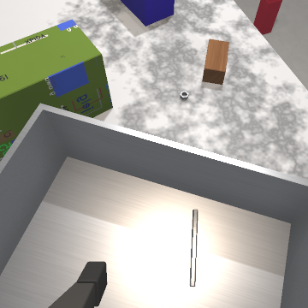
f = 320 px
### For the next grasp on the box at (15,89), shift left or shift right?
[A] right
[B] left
B

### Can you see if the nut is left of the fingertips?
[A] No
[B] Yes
B

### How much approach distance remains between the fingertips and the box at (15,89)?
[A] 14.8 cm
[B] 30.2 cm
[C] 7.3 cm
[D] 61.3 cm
A

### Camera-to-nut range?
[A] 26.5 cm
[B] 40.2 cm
B

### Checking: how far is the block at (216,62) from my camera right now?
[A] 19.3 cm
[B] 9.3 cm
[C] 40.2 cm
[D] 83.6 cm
C

